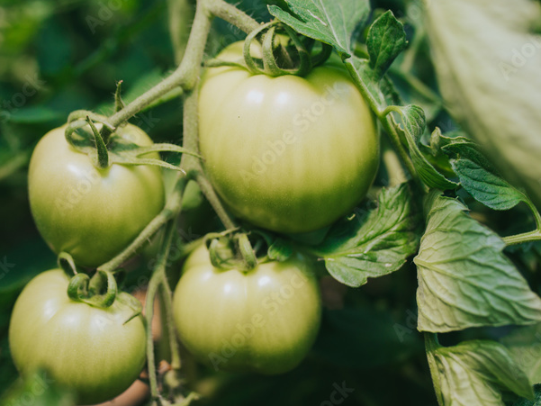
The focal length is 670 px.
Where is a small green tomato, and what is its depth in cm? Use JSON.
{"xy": [77, 339], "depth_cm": 25.3}
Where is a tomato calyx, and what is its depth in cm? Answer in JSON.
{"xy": [113, 144], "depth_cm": 26.7}
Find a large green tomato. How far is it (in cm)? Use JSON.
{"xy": [287, 144], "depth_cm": 24.3}
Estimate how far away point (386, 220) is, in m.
0.260
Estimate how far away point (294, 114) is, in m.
0.244
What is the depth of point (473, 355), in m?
0.234
